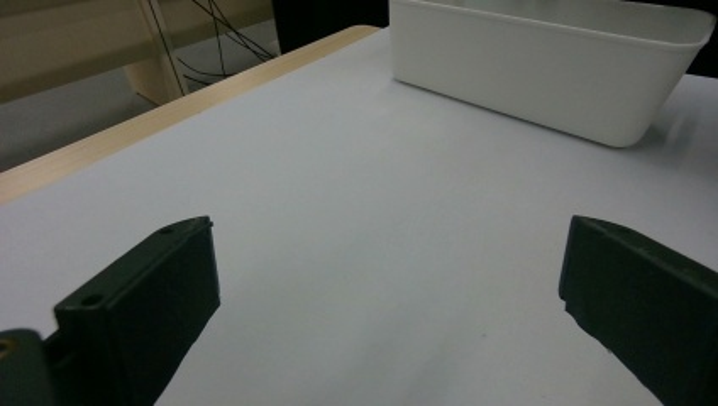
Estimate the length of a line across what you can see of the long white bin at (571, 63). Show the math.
Actual size ~ 25.6 cm
Edge pixels: (391, 48), (677, 80)
Size in the image = sqrt((677 - 391)**2 + (80 - 48)**2) = 288 px
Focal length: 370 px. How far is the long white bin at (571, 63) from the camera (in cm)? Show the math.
Depth = focal length * actual size / size in the image = 370 * 25.6 / 288 = 32.9 cm
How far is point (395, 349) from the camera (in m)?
0.198
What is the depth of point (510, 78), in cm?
34.3
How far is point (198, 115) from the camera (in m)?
0.399
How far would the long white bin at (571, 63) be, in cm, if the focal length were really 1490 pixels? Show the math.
Depth = focal length * actual size / size in the image = 1490 * 25.6 / 288 = 132.4 cm
